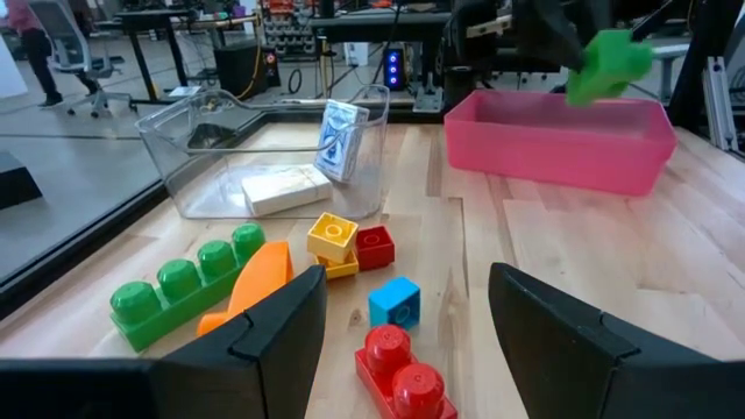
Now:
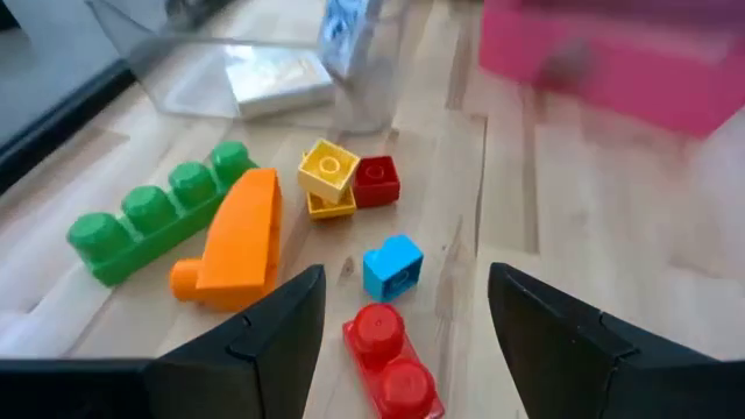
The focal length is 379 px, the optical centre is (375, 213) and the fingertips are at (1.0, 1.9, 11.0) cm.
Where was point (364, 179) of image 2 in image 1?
[363, 245]
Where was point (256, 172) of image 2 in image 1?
[271, 245]
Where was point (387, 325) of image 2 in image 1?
[394, 337]
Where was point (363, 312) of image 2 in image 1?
[371, 332]
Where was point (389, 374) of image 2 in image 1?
[399, 376]
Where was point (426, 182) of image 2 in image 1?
[417, 248]
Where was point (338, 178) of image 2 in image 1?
[341, 239]
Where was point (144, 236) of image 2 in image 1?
[172, 304]
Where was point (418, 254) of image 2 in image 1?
[416, 288]
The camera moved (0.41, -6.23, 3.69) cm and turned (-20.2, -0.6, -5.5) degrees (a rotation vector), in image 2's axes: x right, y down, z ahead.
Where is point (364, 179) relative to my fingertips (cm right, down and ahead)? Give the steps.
Match in image 1: (363, 245)
Lens distortion: small
Corrected for the turn = (363, 245) rotated by (20.2, 0.6, 5.5) degrees = (370, 108)
Parallax in y = 108 - 179 = -71 px
Pixels from centre = 108 - 213 = -105 px
Depth = (focal length × move down - pixels from centre × move ahead) / parallax = (379 × (-6.23) - (-105) × 3.69) / (-71) = (-2361.17 - (-387.45)) / (-71) = -1973.72 / (-71) = 27.8 cm
Right of the camera = (x - centre x) × depth / focal length = (364 - 375) × 27.8 / 379 = -0.8 cm
Down from the camera = (y - centre y) × depth / focal length = (179 - 213) × 27.8 / 379 = -2.5 cm
Offset = (right, down, depth) - fingertips = (-0.8, -2.5, 27.8) - (1.0, 1.9, 11.0) = (-1.8, -4.4, 16.8) cm
If I closed now, would that point be between the fingertips? no
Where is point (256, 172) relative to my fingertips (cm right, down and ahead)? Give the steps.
Match in image 1: (271, 245)
Lens distortion: small
Corrected for the turn = (271, 245) rotated by (20.2, 0.6, 5.5) degrees = (275, 99)
Parallax in y = 99 - 172 = -73 px
Pixels from centre = 99 - 213 = -114 px
Depth = (focal length × move down - pixels from centre × move ahead) / parallax = (379 × (-6.23) - (-114) × 3.69) / (-73) = (-2361.17 - (-420.66)) / (-73) = -1940.51 / (-73) = 26.6 cm
Right of the camera = (x - centre x) × depth / focal length = (256 - 375) × 26.6 / 379 = -8.4 cm
Down from the camera = (y - centre y) × depth / focal length = (172 - 213) × 26.6 / 379 = -2.9 cm
Offset = (right, down, depth) - fingertips = (-8.4, -2.9, 26.6) - (1.0, 1.9, 11.0) = (-9.4, -4.8, 15.6) cm
If I closed now, would that point be between the fingertips? no
